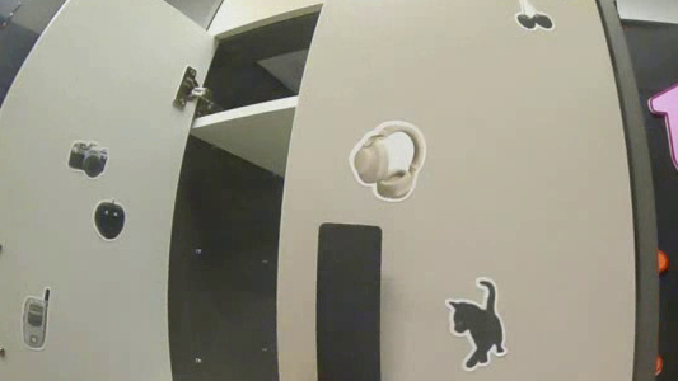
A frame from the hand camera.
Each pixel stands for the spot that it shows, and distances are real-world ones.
The distance separating point <154, 116> and point <173, 114> is roughly 35 millimetres.
The depth of point <277, 111> is 491 millimetres.
A straight line from point <533, 332> to point <127, 213> would be 453 millimetres long.
The direct distance between point <391, 123> and point <219, 255> works out to 409 millimetres.
The distance between the camera and point <533, 332> comes out to 246 millimetres.
Point <391, 123> lies at roughly 305 millimetres from the camera.
Point <173, 114> is at a depth of 518 millimetres.
